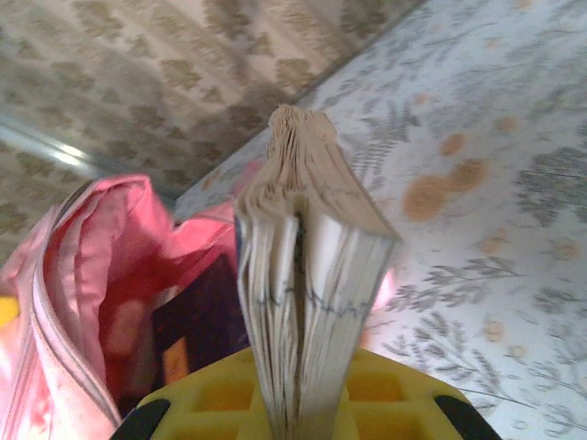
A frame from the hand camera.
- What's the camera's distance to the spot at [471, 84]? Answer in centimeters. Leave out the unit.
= 33.5
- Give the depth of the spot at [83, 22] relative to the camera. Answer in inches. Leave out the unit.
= 21.1
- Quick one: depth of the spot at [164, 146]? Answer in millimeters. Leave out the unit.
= 775
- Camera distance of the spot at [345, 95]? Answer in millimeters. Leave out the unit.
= 492
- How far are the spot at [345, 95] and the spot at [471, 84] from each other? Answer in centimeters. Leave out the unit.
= 19.0
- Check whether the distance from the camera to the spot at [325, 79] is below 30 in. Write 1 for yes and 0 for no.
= 1
